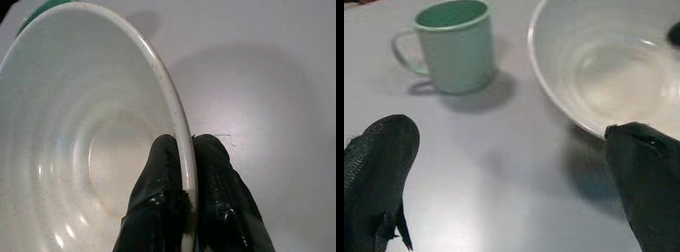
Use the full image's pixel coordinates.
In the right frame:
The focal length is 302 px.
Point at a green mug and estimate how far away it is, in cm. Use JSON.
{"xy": [453, 42], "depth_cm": 27.8}
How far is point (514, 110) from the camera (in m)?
0.29
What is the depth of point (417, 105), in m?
0.32
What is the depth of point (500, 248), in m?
0.19
